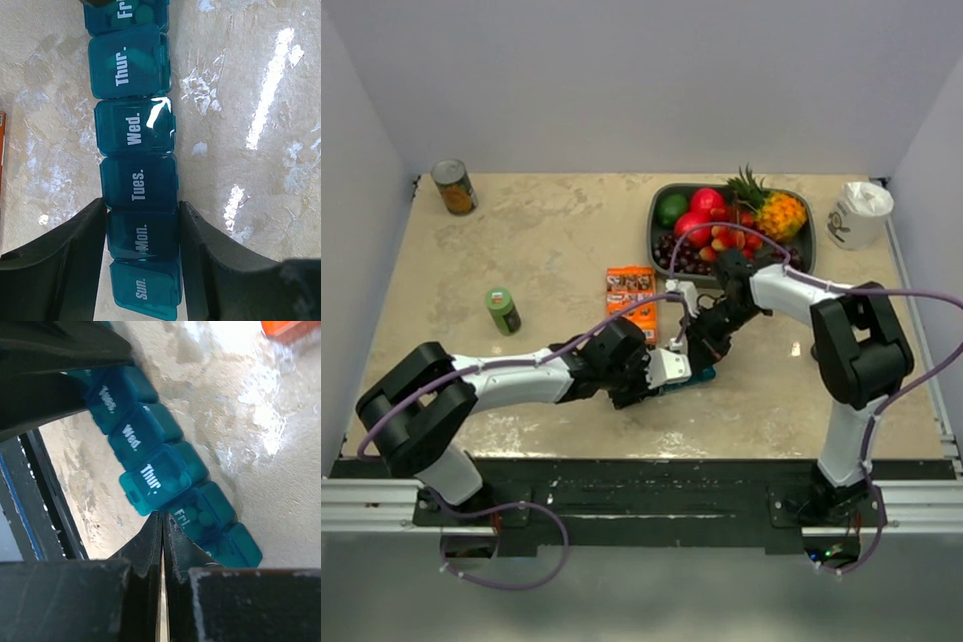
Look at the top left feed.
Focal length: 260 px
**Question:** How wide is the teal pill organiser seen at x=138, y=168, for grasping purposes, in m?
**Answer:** 0.040

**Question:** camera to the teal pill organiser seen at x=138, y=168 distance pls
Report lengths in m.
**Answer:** 0.130

